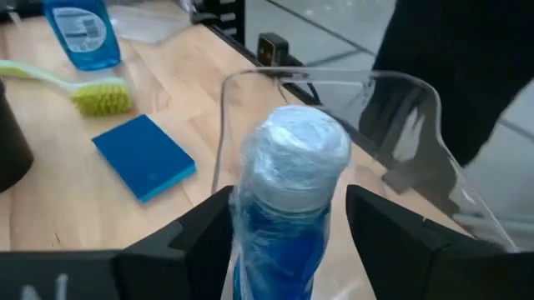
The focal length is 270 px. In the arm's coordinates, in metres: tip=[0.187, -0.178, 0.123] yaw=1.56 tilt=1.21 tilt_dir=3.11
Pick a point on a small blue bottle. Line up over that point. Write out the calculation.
Small blue bottle: pixel (291, 192)
Where the gripper would land: (294, 199)
Gap right in the image ~ -0.004 m
Gap up in the image ~ -0.012 m, ignoring height (the point only appears above the landing spot because of the viewpoint)
Image right, in the arm's axes = (cos(yaw), sin(yaw)) = (cos(1.56), sin(1.56)) = (0.011, 1.000)
Image up, in the arm's axes = (-sin(yaw), cos(yaw)) = (-1.000, 0.011)
Move = gap right * image right + gap up * image up = -0.004 * (0.011, 1.000) + (-0.012) * (-1.000, 0.011) = (0.012, -0.004) m
New position = tip + move = (0.187, -0.178) + (0.012, -0.004) = (0.199, -0.182) m
Length of the move = sqrt(0.012**2 + (-0.004)**2) = 0.013 m
Lined up already (within 0.02 m)? 0.013 < 0.02, so yes
